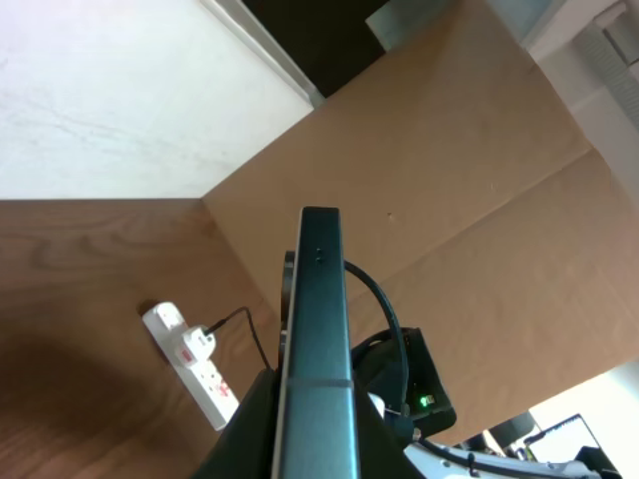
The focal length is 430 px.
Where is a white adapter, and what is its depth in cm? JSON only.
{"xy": [187, 345], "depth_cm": 60.7}
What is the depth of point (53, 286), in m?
0.536
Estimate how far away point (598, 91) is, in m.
3.140
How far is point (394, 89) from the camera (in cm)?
92.0
